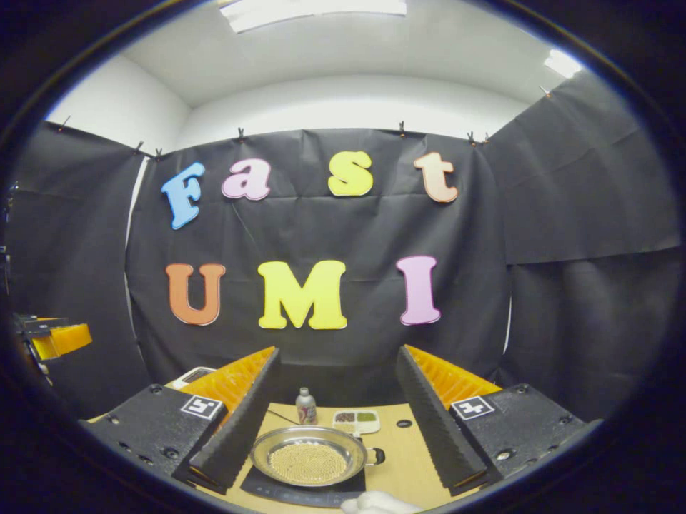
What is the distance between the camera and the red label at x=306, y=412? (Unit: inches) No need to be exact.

The depth is 22 in.

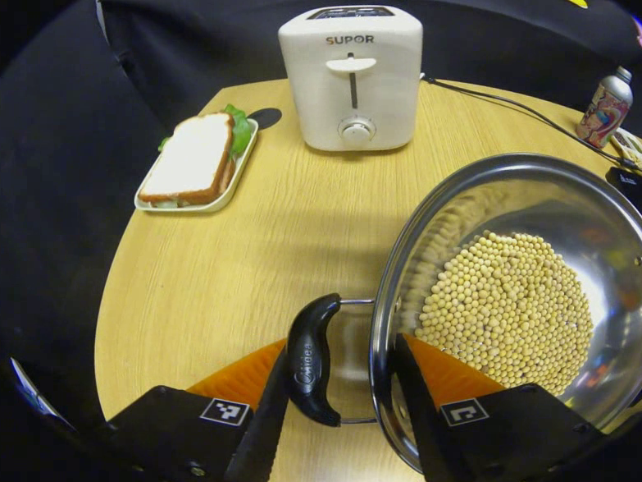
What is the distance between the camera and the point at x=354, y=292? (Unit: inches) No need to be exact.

The depth is 7 in.

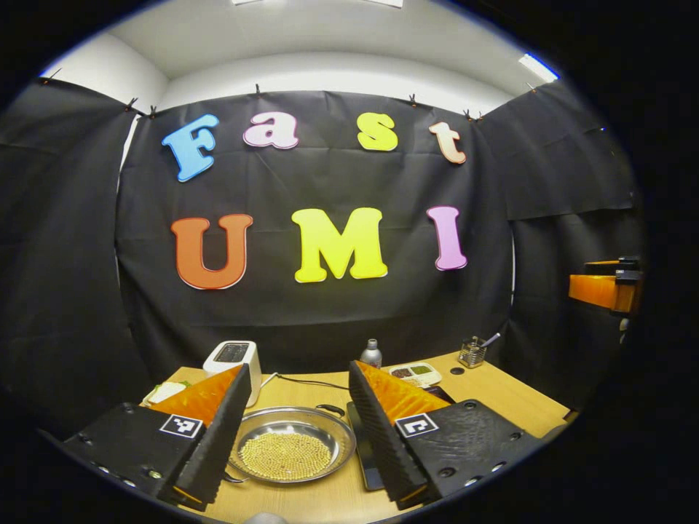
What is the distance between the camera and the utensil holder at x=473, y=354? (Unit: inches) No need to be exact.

The depth is 26 in.

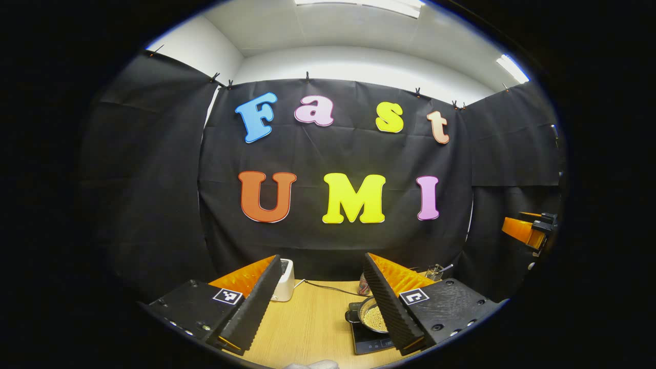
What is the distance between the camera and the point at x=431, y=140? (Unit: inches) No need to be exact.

The depth is 37 in.

